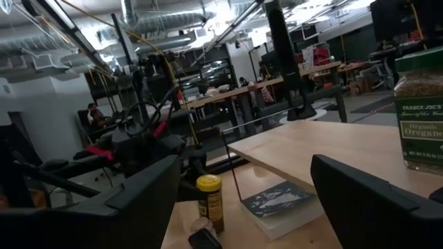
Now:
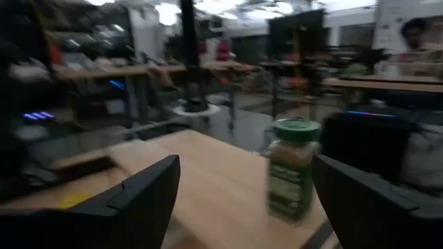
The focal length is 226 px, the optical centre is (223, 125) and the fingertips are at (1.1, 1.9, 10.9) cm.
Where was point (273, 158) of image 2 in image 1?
[399, 98]
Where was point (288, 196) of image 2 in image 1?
[437, 137]
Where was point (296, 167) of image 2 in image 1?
[439, 98]
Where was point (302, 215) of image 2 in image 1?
out of view
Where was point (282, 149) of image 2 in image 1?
[412, 83]
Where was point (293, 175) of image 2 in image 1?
[435, 109]
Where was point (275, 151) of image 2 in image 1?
[402, 90]
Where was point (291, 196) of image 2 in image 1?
[439, 136]
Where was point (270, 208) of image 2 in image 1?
[412, 161]
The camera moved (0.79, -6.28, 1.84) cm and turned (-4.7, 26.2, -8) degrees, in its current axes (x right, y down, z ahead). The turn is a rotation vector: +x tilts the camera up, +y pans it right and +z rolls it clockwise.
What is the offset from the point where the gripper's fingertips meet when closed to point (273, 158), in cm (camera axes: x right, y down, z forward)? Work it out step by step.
Same point in image 1: (399, 98)
Lens distortion: small
Corrected for the turn = (399, 98) rotated by (4.7, -26.2, 8) degrees = (273, 100)
Shift in y = 100 - 158 = -58 px
Pixels from centre = 100 - 125 = -25 px
Depth = (focal length · move down - pixels from centre · move ahead) / shift = (226 · (-6.28) - (-25) · 1.84) / (-58) = (-1419.28 - (-46)) / (-58) = -1373.28 / (-58) = 23.7 cm
Right of the camera = (x - centre x) · depth / focal length = (273 - 223) · 23.7 / 226 = 5.2 cm
Down from the camera = (y - centre y) · depth / focal length = (158 - 125) · 23.7 / 226 = 3.5 cm
From the fingertips = (right, down, depth) - fingertips = (5.2, 3.5, 23.7) - (1.1, 1.9, 10.9) = (4.1, 1.6, 12.8) cm
Between the fingers? no
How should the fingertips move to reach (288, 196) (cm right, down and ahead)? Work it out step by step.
Same point in image 1: (437, 137)
Lens distortion: small
Corrected for the turn = (437, 137) rotated by (4.7, -26.2, 8) degrees = (291, 134)
Shift in y = 134 - 196 = -62 px
Pixels from centre = 134 - 125 = 9 px
Depth = (focal length · move down - pixels from centre · move ahead) / shift = (226 · (-6.28) - 9 · 1.84) / (-62) = (-1419.28 - 16.56) / (-62) = -1435.84 / (-62) = 23.2 cm
Right of the camera = (x - centre x) · depth / focal length = (288 - 223) · 23.2 / 226 = 6.7 cm
Down from the camera = (y - centre y) · depth / focal length = (196 - 125) · 23.2 / 226 = 7.3 cm
From the fingertips = (right, down, depth) - fingertips = (6.7, 7.3, 23.2) - (1.1, 1.9, 10.9) = (5.6, 5.4, 12.3) cm
Between the fingers? no
